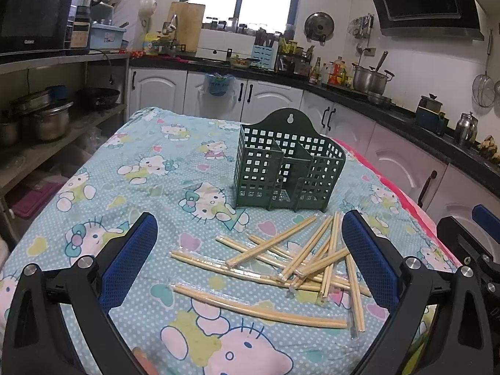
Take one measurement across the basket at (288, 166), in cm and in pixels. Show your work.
Real span ≈ 17.5 cm
Opposite edges: (286, 208), (295, 109)
Apparent span = √((295 - 286)² + (208 - 109)²) = 99 px
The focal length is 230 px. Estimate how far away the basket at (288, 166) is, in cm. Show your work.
Distance from the camera = focal length · real span / apparent span = 230 · 17.5 / 99 = 40.7 cm
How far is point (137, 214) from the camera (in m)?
0.296
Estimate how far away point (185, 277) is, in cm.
22.0
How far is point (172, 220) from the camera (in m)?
0.298
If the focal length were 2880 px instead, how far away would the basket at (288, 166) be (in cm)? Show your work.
Distance from the camera = focal length · real span / apparent span = 2880 · 17.5 / 99 = 509.1 cm
